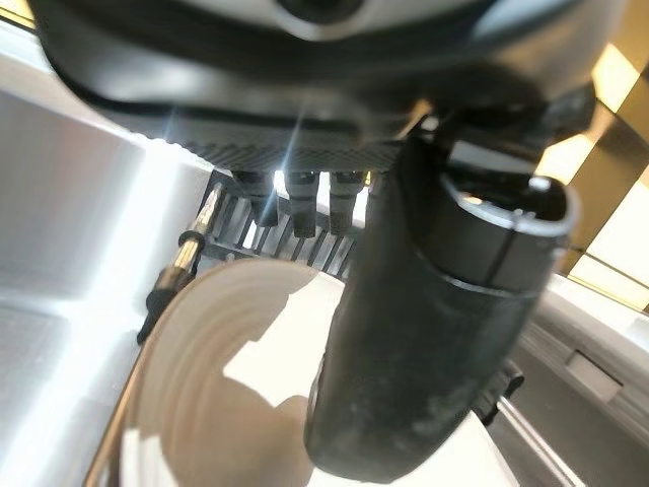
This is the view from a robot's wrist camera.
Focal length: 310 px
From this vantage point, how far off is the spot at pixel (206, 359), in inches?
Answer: 4.4 inches
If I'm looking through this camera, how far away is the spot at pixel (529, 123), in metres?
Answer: 0.051 metres
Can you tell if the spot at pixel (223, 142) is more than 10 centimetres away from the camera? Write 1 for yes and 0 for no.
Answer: 0
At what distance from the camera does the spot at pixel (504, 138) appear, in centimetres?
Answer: 5.2 centimetres
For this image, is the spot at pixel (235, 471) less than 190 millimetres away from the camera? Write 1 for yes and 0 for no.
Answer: 1
